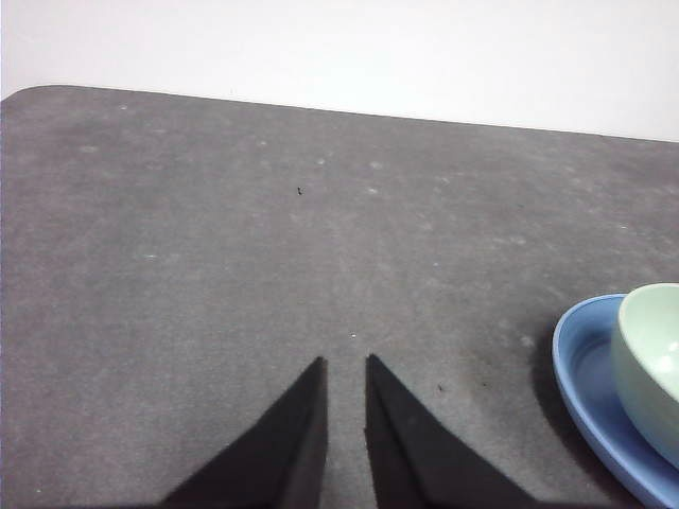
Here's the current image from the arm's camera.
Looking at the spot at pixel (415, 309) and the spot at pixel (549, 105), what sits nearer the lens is the spot at pixel (415, 309).
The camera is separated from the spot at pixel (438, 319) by 33.5 centimetres.
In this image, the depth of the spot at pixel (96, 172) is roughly 44.9 centimetres.
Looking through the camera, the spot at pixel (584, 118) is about 77.2 centimetres away.
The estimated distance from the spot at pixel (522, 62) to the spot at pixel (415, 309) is 52.8 centimetres.
